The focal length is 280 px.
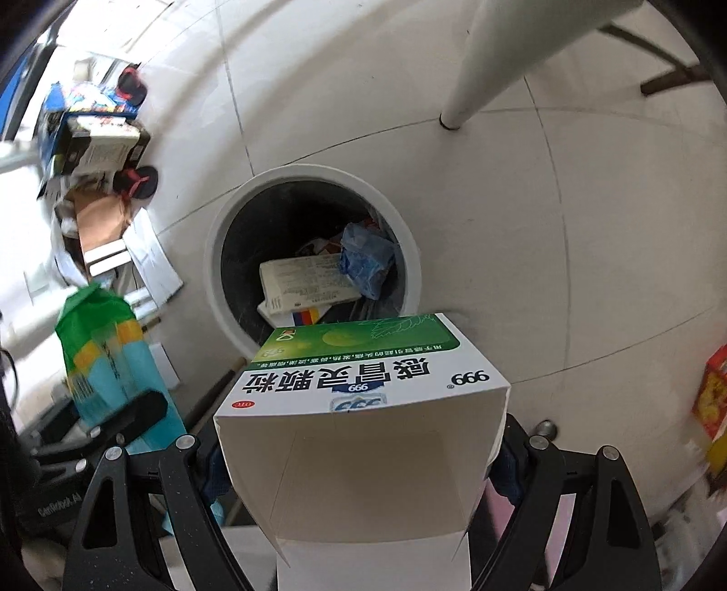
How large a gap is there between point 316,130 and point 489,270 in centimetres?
40.2

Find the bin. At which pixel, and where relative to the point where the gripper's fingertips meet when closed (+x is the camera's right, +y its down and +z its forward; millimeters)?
(218, 254), offset (-157, -95, 149)

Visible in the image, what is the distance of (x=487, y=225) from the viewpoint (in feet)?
1.432

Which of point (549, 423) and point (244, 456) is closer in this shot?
point (244, 456)

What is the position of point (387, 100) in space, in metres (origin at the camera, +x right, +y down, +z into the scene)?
(0.049, -0.353, 0.382)

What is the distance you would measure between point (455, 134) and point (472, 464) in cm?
47.9

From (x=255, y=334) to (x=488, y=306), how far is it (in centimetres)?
41.0

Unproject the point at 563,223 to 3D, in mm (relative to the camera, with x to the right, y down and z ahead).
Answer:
(381, -155, 402)

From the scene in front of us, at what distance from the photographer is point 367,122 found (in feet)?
1.326

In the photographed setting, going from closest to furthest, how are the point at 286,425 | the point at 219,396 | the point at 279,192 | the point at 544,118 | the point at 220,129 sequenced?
1. the point at 286,425
2. the point at 279,192
3. the point at 544,118
4. the point at 220,129
5. the point at 219,396

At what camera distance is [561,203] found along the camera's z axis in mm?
388

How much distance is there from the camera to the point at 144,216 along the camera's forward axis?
0.538m

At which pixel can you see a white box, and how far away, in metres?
(309,277), 0.347 metres

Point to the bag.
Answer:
(105, 355)

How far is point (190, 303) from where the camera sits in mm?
613

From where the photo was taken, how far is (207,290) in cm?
28.5

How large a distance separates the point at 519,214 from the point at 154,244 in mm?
809

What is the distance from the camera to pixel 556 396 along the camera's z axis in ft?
1.788

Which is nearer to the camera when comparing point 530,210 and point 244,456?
point 244,456

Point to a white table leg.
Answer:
[472, 68]

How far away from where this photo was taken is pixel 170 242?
0.561 m
